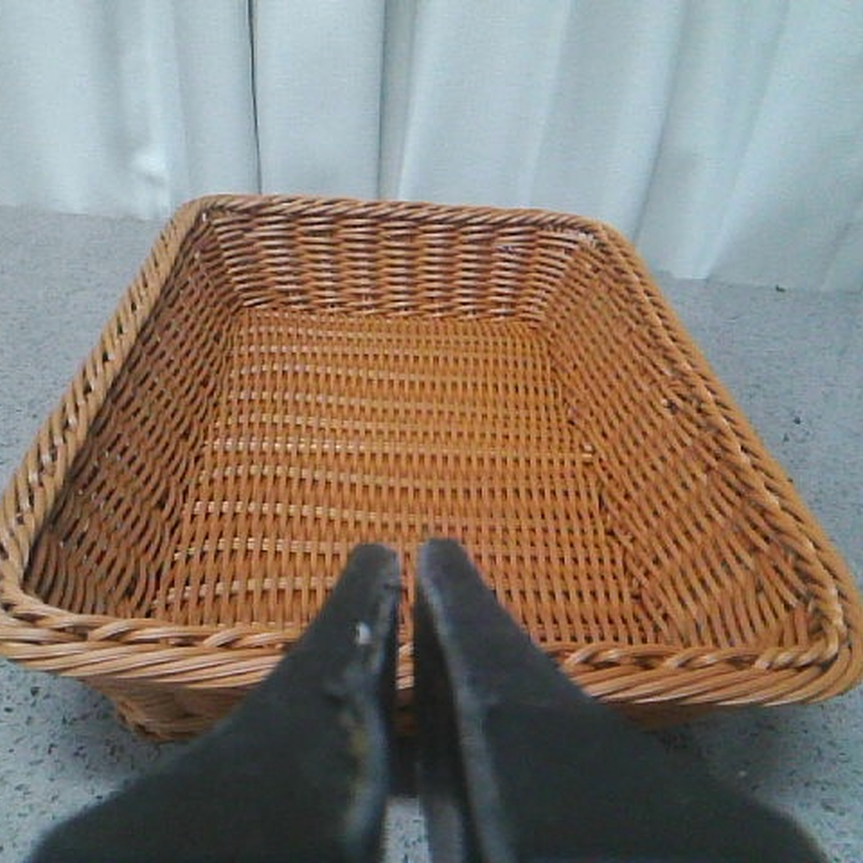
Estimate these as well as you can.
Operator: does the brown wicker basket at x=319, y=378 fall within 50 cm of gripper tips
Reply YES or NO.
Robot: YES.
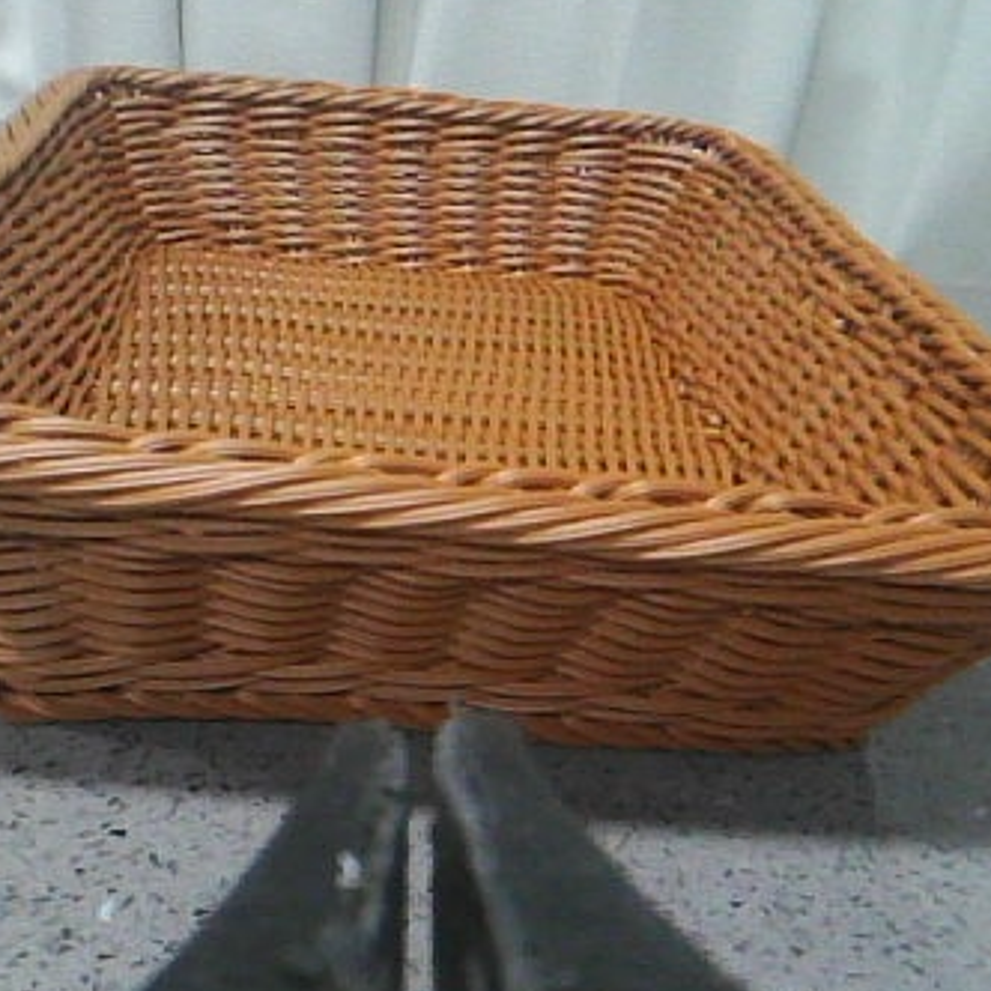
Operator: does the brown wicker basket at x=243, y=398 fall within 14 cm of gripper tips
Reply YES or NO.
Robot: NO.
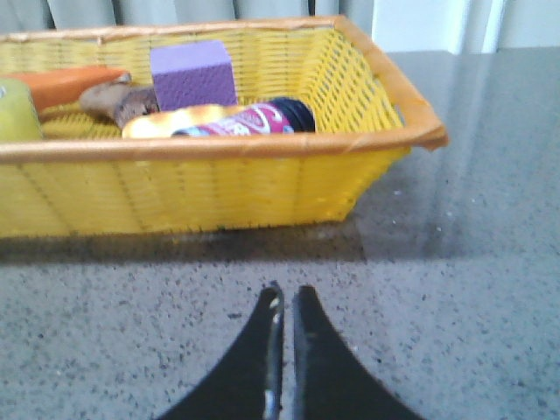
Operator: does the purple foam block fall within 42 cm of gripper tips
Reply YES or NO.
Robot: YES.
